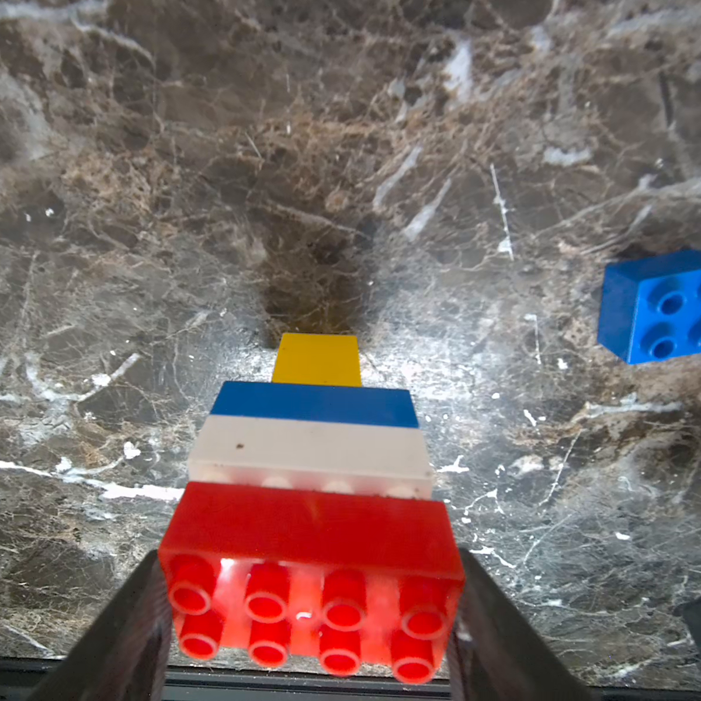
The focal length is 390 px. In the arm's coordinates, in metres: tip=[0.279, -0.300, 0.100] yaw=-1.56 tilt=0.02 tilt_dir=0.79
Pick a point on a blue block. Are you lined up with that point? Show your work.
Blue block: pixel (670, 295)
Spot straight below the gripper: (306, 575)
Offset right in the picture ≈ 0.124 m
Offset up in the picture ≈ 0.044 m
Picture right, in the arm's axes = (cos(yaw), sin(yaw)) = (cos(-1.56), sin(-1.56)) = (0.011, -1.000)
Picture up, in the arm's axes = (-sin(yaw), cos(yaw)) = (1.000, 0.011)
Move = offset right × picture right + offset up × picture up = 0.124 × (0.011, -1.000) + 0.044 × (1.000, 0.011) = (0.045, -0.124) m
New position = tip + move = (0.279, -0.300) + (0.045, -0.124) = (0.324, -0.424) m
Length of the move = √(0.045² + (-0.124)²) = 0.132 m
Lined up (within 0.02 m)? 0.132 ≥ 0.02, so no
